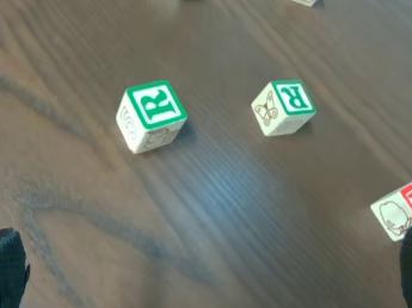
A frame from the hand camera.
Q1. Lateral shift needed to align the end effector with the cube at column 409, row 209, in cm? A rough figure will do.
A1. Probably 14 centimetres to the right.

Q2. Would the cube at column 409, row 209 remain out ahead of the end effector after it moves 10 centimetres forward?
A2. Yes.

